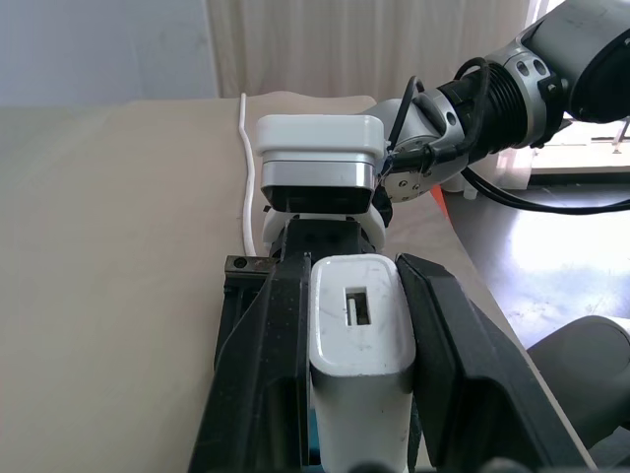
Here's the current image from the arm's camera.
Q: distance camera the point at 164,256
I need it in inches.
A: about 11.0 in
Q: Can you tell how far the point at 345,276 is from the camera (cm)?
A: about 9.3 cm
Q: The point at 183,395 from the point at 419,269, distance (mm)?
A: about 149 mm
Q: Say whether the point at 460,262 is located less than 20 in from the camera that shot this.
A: yes
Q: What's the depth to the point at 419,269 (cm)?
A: about 8.5 cm
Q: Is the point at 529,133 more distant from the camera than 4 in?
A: yes
